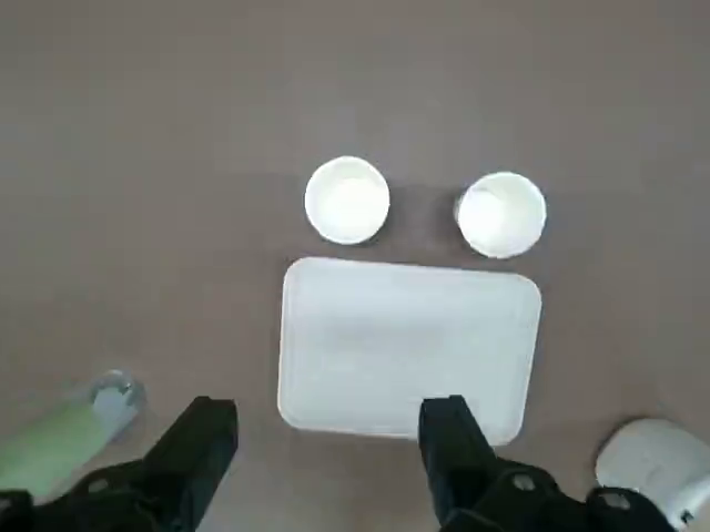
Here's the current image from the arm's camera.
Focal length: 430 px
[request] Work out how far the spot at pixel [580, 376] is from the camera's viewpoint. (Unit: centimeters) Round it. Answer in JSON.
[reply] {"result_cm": 53}
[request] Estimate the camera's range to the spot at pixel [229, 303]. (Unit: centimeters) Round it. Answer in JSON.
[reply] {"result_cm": 53}
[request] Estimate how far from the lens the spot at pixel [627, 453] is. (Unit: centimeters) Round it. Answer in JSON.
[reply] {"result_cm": 49}
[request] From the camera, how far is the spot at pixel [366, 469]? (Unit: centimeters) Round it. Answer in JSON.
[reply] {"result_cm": 56}
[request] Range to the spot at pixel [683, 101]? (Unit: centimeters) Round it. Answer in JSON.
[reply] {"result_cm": 47}
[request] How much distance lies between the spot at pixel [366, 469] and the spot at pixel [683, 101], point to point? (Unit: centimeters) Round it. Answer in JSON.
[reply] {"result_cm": 57}
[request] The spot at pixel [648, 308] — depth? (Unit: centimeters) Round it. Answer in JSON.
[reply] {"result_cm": 51}
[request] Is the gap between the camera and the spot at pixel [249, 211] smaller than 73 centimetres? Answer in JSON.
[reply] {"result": true}
